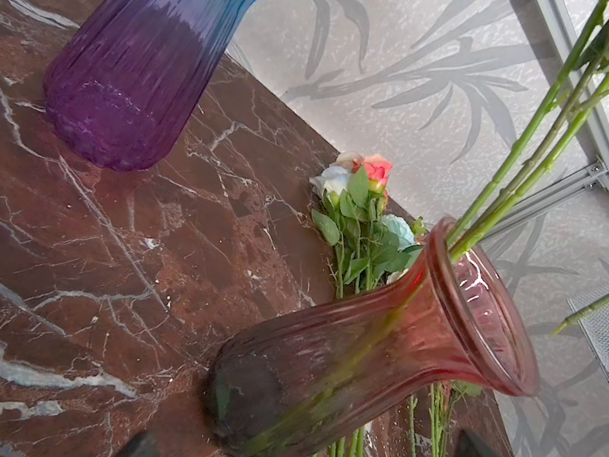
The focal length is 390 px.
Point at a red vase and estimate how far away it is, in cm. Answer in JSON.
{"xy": [309, 373], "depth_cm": 25.1}
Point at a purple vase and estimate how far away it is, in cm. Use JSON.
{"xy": [125, 81], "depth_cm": 27.7}
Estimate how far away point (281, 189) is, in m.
0.527
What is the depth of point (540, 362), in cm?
80.9
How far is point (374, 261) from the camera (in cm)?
55.4
